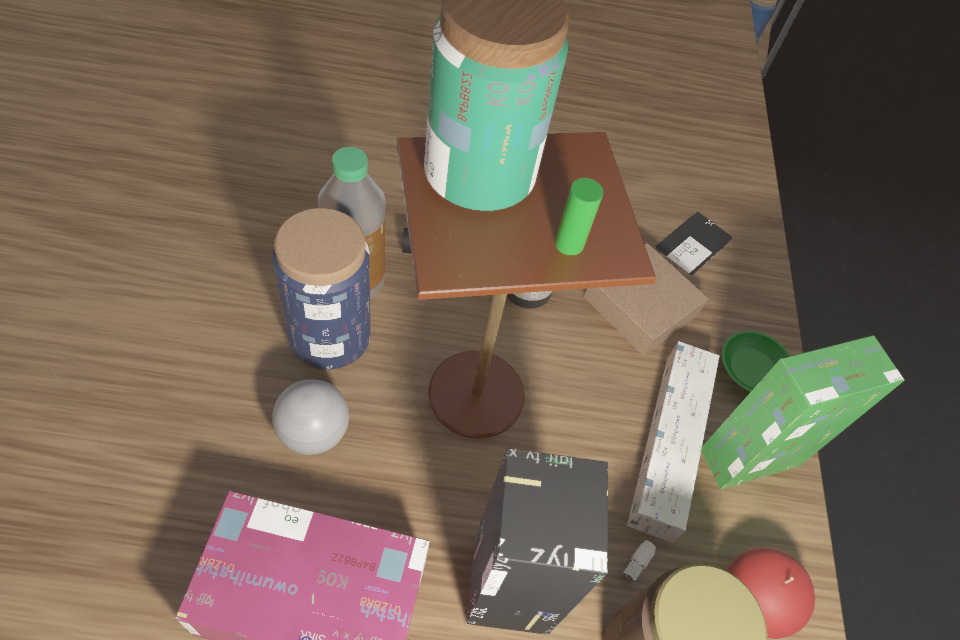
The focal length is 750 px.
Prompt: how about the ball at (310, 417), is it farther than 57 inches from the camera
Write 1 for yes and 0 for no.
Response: 0

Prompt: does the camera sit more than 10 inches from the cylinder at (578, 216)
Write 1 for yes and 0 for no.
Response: 1

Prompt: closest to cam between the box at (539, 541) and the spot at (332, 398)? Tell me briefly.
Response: The box at (539, 541), I think.

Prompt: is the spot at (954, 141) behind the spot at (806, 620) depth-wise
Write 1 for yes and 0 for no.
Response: 1

